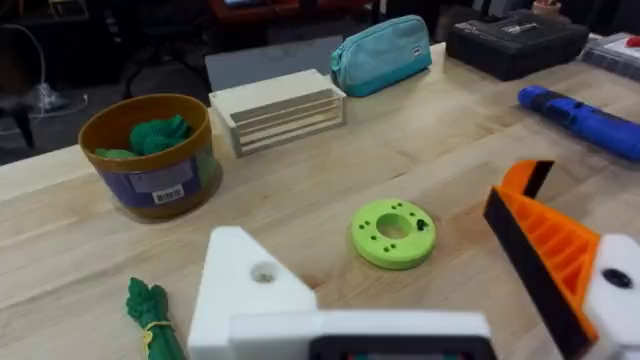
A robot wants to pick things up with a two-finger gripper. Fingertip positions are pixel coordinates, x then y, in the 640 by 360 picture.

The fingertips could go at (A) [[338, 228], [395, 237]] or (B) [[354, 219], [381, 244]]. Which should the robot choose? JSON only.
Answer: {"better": "A", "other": "finger_hits_object"}

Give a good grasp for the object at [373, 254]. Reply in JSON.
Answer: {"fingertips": [[337, 224], [401, 235]]}

